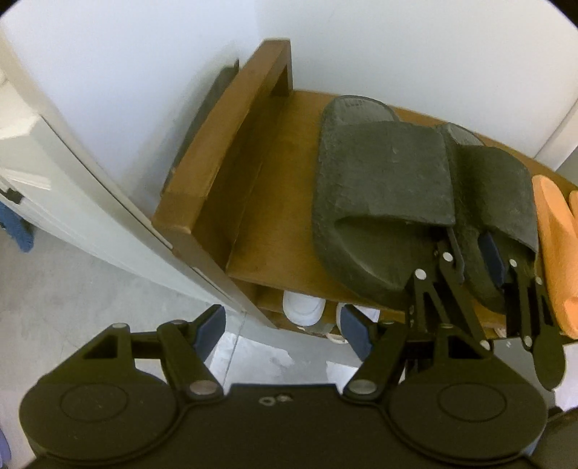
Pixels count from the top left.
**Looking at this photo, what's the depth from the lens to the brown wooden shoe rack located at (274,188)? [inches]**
10 in

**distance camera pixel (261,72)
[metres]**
0.21 m

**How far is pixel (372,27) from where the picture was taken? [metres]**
0.26 m

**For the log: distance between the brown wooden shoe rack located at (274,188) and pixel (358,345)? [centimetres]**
19 cm

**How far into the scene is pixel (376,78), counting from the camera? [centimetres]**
34 cm

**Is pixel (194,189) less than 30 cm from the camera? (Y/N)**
Y

